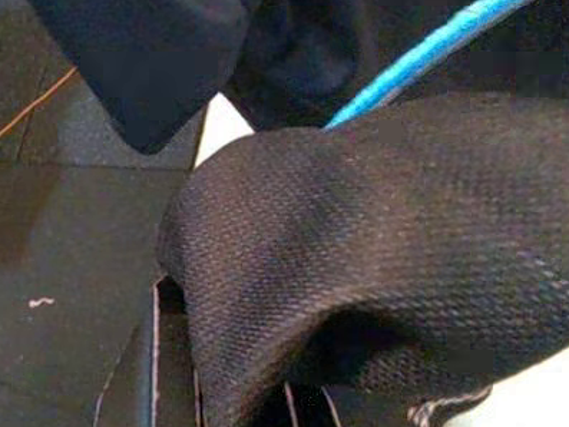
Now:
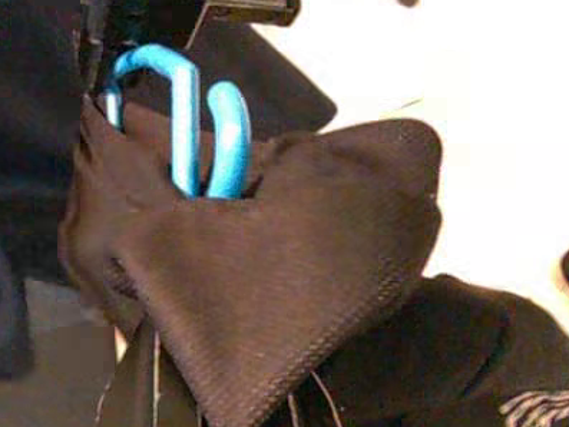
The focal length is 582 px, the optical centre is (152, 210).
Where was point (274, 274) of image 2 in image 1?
moved
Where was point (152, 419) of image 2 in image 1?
on the gripper
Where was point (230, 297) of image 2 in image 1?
moved
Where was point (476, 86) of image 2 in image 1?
out of view
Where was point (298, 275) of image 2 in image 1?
moved
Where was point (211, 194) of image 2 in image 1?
moved
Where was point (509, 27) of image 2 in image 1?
out of view
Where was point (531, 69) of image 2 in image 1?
out of view
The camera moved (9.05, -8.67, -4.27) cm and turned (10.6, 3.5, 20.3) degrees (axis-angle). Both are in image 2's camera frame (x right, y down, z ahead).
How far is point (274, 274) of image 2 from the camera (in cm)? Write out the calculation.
Match in image 1: it moved, so can't triangulate
Estimated depth ≈ 7.5 cm
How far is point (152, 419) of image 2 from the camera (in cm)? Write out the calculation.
Match in image 1: it moves with the camera, so can't triangulate
Estimated depth ≈ 6.7 cm
